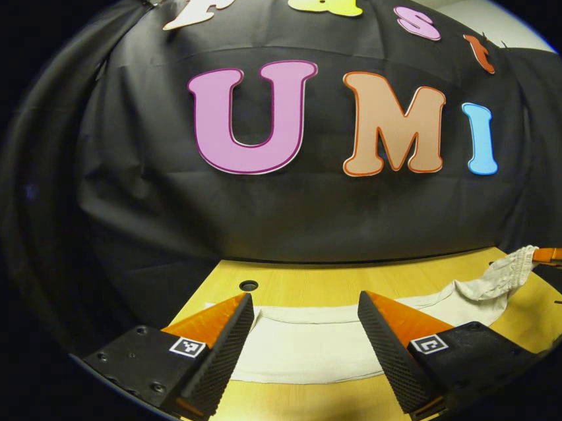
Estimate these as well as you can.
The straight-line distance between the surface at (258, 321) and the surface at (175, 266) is 37.3 centimetres.
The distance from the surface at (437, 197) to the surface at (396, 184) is 15.4 centimetres.
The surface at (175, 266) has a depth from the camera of 61.3 centimetres.
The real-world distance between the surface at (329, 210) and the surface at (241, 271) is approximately 34.5 centimetres.
